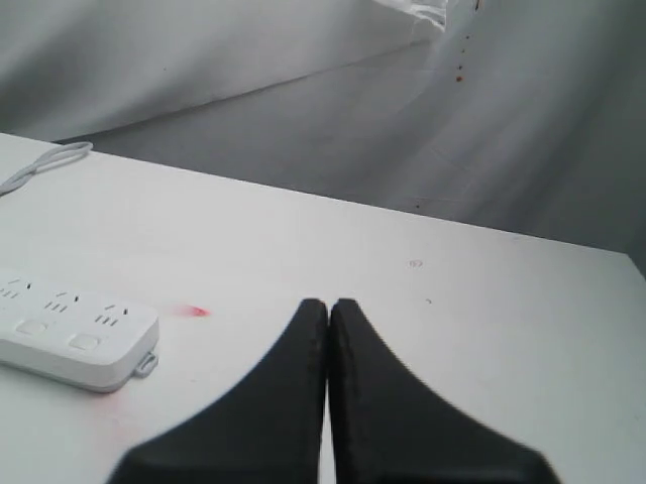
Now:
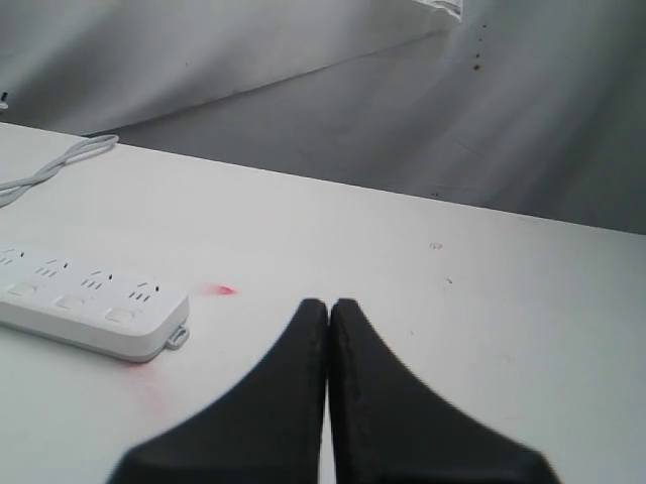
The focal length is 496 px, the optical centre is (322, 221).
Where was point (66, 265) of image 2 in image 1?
[29, 286]
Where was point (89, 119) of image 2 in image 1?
[64, 123]
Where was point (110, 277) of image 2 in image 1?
[76, 299]
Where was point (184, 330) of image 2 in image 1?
[153, 356]
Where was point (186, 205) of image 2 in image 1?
[161, 218]
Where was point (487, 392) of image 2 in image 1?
hidden
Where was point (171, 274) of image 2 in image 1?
[142, 294]
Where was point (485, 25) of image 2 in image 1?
[468, 38]
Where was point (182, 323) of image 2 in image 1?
[151, 348]
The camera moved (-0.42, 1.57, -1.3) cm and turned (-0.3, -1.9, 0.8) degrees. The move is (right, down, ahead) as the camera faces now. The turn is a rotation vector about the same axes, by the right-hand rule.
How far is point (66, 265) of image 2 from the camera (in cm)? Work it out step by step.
Match in image 1: (29, 286)
Lens distortion: small
Without the rotation = (29, 286) rotated by (0.3, 1.9, -0.8) degrees = (52, 286)
Disparity in y = 286 - 265 = 21 px
Pixels from centre = 286 - 221 = 65 px
Depth = (focal length * move down - pixels from centre * move ahead) / disparity = (496 * 1.57 - 65 * (-1.3)) / 21 = (778.72 - (-84.5)) / 21 = 863.22 / 21 = 41.1 cm
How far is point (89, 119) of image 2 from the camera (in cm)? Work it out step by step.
Match in image 1: (64, 123)
Lens distortion: small
Without the rotation = (64, 123) rotated by (0.3, 1.9, -0.8) degrees = (83, 125)
Disparity in x = 83 - 89 = -6 px, too small to triangulate
Depth ~ 99.1 cm
